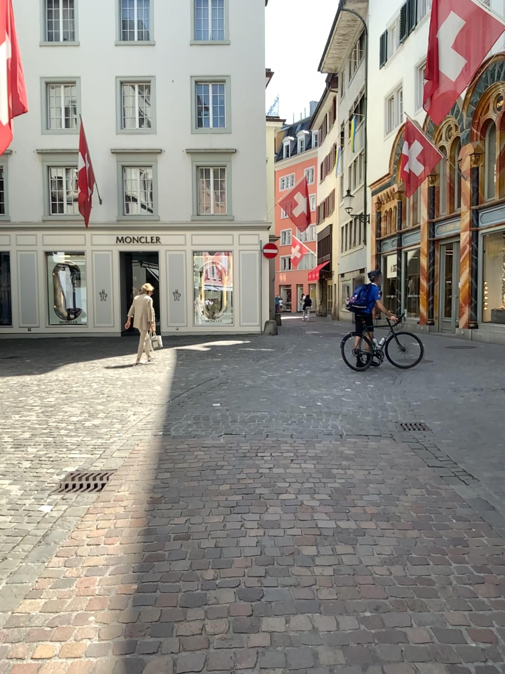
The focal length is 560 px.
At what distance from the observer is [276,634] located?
2.32 meters

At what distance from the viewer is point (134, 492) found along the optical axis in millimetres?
4000

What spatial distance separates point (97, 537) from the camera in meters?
3.27

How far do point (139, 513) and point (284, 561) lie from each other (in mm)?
1123

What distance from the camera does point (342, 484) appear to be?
13.4ft

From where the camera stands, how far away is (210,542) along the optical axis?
3174 mm

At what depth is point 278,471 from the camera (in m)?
4.41

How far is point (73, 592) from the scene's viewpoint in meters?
2.68

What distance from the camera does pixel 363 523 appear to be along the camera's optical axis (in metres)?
3.41

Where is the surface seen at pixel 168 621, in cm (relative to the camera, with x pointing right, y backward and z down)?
(-37, -243, 124)

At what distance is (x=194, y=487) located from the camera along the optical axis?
4.08 metres

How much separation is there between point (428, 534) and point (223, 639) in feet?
4.96

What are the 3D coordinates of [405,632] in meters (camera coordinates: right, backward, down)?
(0.63, -2.34, 1.23)

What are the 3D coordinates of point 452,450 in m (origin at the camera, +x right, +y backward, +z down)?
(1.73, -4.90, 1.00)
